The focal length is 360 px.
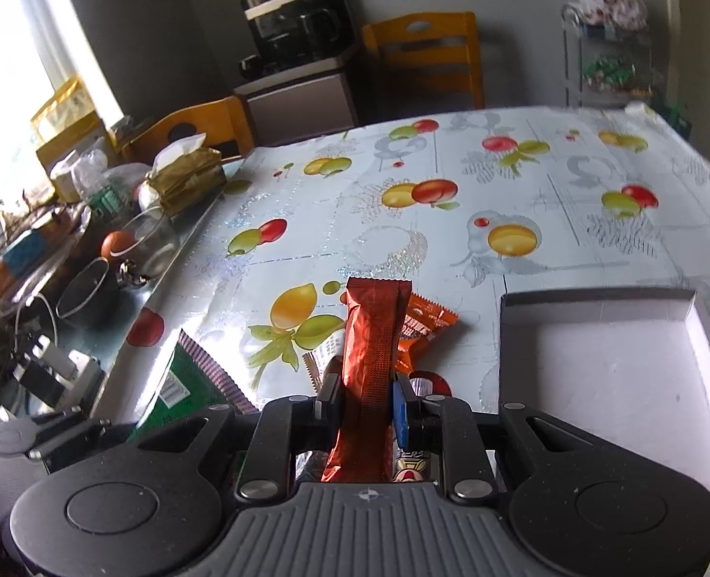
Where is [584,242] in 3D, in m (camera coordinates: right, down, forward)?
(0.246, -0.051, 0.332)

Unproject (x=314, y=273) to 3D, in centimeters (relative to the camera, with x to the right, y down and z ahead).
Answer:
(-4.7, -1.8, 41.7)

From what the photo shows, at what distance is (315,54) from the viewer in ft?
3.703

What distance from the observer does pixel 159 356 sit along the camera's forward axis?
1.273 feet

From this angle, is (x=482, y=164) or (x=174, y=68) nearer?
(x=482, y=164)

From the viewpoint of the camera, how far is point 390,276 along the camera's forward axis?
0.380m

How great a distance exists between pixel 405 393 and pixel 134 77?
1381mm

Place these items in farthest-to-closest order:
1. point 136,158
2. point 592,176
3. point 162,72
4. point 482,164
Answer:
point 162,72 > point 136,158 > point 482,164 > point 592,176

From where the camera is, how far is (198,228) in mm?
539

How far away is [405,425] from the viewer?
0.310ft

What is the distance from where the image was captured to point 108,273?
480mm

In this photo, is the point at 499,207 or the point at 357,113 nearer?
the point at 499,207

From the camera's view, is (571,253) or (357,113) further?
(357,113)

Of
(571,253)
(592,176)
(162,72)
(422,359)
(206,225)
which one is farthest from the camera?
(162,72)

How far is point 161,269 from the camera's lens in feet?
1.613

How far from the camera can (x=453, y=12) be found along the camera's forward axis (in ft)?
3.270

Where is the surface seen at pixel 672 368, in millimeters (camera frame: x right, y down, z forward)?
(264, 65, 210)

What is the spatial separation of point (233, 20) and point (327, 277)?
1484 mm

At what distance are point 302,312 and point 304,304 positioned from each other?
0.010 m

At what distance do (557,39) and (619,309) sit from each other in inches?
54.53

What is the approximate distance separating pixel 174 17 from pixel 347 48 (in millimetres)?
775

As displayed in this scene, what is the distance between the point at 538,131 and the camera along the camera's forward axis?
507 millimetres

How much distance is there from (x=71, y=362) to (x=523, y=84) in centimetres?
165.5
